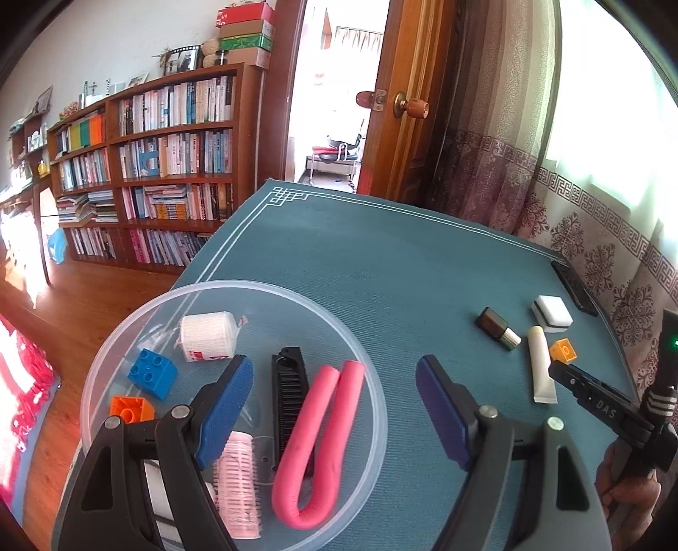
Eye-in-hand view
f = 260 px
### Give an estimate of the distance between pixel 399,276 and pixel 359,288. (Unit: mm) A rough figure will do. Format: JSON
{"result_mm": 62}

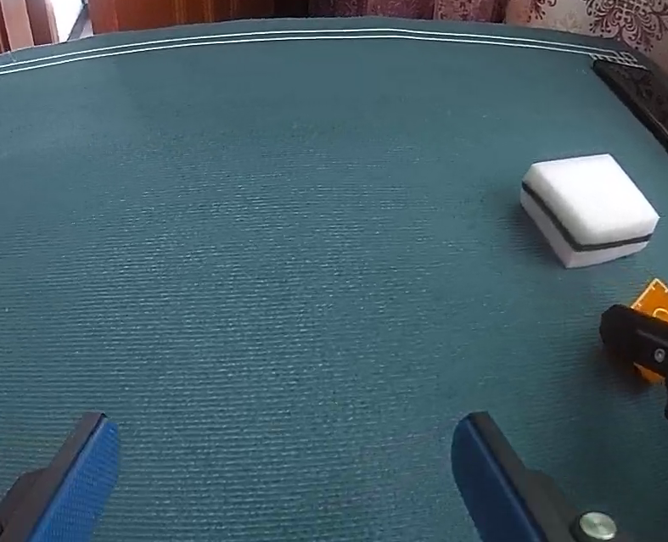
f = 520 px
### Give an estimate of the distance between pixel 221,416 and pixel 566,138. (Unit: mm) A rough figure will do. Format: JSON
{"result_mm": 279}

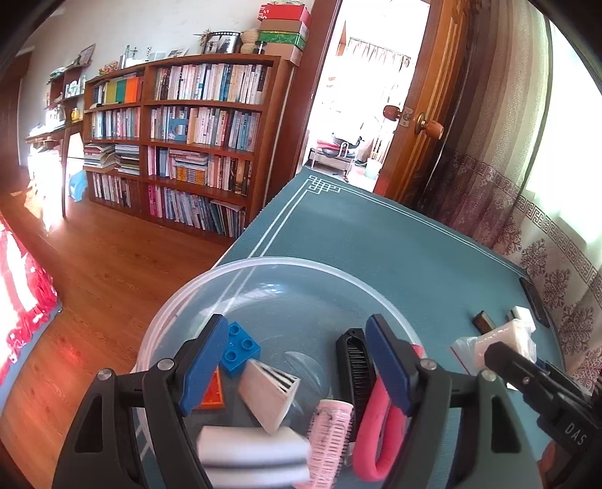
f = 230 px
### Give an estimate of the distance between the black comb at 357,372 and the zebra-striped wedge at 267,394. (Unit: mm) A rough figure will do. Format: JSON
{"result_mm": 78}

